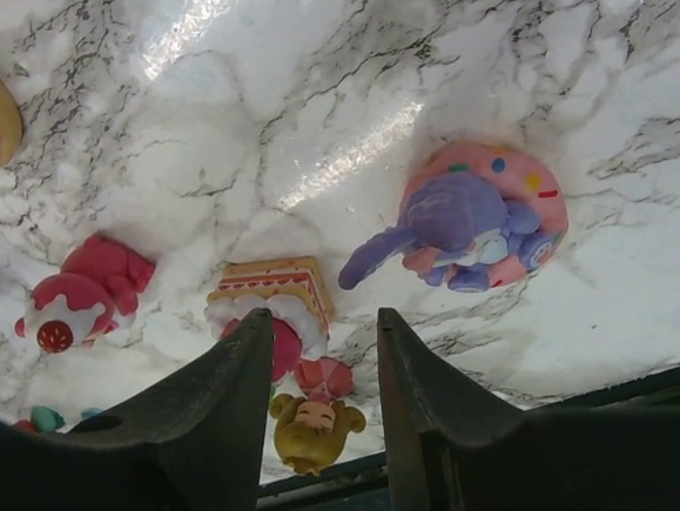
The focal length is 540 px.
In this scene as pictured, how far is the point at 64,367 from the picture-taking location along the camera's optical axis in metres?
0.340

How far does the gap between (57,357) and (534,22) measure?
0.320 metres

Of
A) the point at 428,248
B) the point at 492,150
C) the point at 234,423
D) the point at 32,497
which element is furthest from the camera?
the point at 492,150

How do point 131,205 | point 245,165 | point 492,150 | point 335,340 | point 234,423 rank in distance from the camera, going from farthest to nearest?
point 335,340 → point 131,205 → point 245,165 → point 492,150 → point 234,423

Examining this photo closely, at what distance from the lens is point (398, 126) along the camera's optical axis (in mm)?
200

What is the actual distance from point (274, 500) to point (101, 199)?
10.69 inches

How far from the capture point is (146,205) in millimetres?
246

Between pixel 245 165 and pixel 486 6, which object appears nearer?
pixel 486 6

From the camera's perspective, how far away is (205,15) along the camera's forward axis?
7.37 inches

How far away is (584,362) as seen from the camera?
25.7cm

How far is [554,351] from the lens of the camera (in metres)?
0.256

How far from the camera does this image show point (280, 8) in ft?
0.594

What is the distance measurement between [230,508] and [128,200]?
18.4 centimetres

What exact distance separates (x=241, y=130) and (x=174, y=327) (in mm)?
132

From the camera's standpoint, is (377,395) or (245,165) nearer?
(245,165)

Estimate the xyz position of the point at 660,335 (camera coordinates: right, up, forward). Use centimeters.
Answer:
(14.3, -3.6, 23.8)

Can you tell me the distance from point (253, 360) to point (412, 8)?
0.409 feet

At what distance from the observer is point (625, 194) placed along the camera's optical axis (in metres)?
0.199

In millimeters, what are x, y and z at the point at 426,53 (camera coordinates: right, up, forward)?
(29, 68, 181)

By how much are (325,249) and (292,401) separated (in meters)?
0.089

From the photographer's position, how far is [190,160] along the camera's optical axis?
22.6 cm

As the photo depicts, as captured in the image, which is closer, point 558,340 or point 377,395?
point 558,340

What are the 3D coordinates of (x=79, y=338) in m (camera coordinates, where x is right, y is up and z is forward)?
(-0.108, -0.034, 0.225)
